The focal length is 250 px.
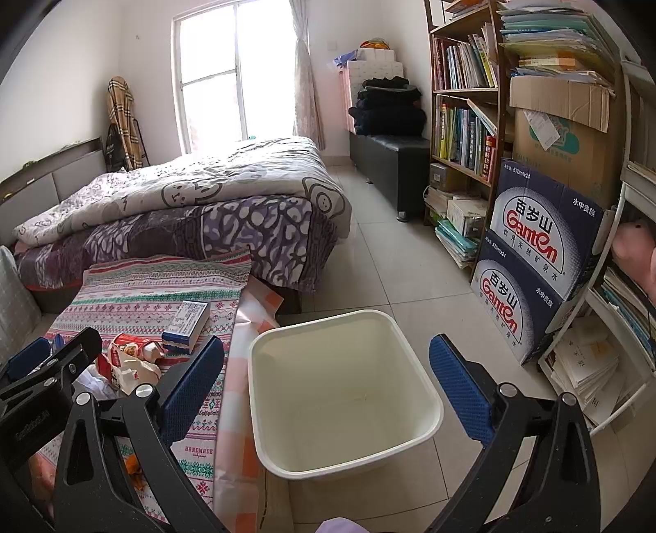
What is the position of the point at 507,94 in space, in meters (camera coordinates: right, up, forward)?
(0.510, 0.495, 0.450)

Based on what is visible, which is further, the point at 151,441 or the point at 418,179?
the point at 418,179

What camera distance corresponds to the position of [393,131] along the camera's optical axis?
1500 millimetres

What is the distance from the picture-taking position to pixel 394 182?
1178mm

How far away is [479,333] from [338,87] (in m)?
2.384

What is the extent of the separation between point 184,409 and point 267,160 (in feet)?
2.604

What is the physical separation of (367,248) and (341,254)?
0.390 ft

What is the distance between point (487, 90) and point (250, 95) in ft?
7.660

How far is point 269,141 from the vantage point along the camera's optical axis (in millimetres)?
1458

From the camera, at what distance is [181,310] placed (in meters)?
0.383

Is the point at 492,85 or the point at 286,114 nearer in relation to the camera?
the point at 492,85

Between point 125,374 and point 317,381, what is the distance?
32.6 cm

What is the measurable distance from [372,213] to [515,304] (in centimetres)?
94.0

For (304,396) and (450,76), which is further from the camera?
(450,76)

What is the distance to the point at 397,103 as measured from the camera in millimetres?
1428

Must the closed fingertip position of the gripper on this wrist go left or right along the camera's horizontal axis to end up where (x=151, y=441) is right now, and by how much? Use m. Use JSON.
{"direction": "left", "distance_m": 0.046}

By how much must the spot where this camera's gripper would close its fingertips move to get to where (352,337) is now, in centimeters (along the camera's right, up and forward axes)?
(3.8, -7.5, 27.0)

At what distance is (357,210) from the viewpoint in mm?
1410

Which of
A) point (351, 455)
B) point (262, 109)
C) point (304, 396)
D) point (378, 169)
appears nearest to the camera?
point (351, 455)

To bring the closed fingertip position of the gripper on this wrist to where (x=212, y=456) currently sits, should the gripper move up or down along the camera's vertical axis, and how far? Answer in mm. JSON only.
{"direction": "down", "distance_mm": 177}

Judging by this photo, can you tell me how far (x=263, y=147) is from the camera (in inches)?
52.51

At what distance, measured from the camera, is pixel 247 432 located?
0.835 feet

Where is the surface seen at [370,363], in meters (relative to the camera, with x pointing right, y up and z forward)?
(0.074, -0.169, 0.426)

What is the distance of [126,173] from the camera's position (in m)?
1.542

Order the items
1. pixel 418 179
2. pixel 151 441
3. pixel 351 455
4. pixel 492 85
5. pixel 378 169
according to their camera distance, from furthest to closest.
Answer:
pixel 378 169
pixel 418 179
pixel 492 85
pixel 351 455
pixel 151 441

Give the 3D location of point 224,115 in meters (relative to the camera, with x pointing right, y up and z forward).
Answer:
(-1.081, 1.602, 2.136)

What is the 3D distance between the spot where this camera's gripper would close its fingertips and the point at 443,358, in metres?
0.059
